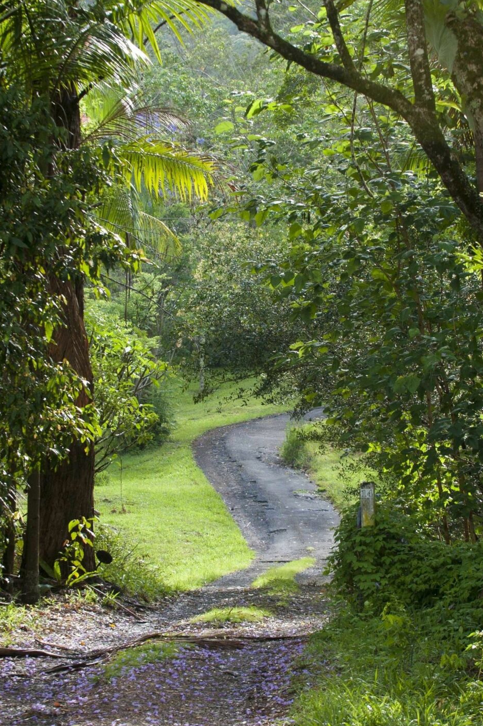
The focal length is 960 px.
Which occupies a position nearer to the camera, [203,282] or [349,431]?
[349,431]

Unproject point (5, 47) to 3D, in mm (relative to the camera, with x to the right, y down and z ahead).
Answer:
(-2174, -2915, 8915)

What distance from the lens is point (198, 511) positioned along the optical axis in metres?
23.6

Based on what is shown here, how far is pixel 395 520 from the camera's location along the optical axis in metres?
10.8

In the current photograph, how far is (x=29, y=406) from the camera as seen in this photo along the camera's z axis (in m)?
8.18

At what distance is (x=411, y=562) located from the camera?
9608 millimetres

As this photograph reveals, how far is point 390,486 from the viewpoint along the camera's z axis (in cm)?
1224

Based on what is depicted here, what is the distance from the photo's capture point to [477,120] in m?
6.13

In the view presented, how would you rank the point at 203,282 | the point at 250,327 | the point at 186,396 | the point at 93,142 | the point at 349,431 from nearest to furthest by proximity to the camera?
the point at 349,431
the point at 93,142
the point at 250,327
the point at 203,282
the point at 186,396

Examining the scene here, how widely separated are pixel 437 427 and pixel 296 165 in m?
3.16

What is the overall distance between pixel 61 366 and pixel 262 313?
8277 mm

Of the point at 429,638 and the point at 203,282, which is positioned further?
the point at 203,282

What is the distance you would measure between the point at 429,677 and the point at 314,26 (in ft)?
17.8

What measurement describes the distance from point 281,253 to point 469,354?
787cm

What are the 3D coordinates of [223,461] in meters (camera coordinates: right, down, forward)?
(-0.58, 3.19, 31.25)

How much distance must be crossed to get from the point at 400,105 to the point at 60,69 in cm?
353

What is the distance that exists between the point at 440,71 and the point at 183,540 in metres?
13.7

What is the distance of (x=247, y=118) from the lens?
8.62 metres

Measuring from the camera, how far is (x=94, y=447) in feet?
44.2

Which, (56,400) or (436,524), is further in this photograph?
(436,524)

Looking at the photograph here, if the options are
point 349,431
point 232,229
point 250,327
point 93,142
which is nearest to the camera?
point 349,431

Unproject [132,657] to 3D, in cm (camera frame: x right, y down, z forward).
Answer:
(-99, 268, 879)

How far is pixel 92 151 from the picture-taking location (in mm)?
8624
